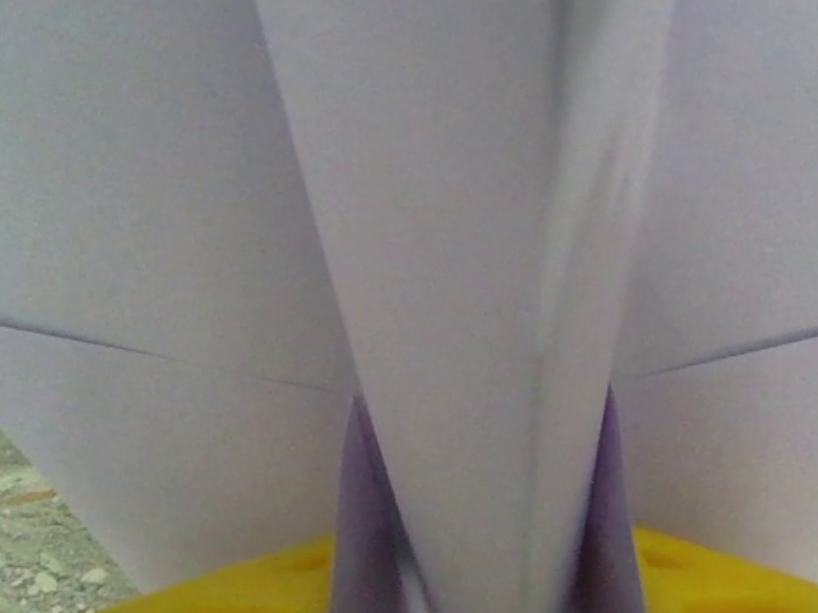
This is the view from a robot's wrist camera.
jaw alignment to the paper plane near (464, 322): Left by 0.2 cm and up by 4.0 cm.
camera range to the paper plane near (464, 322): 6.9 cm.
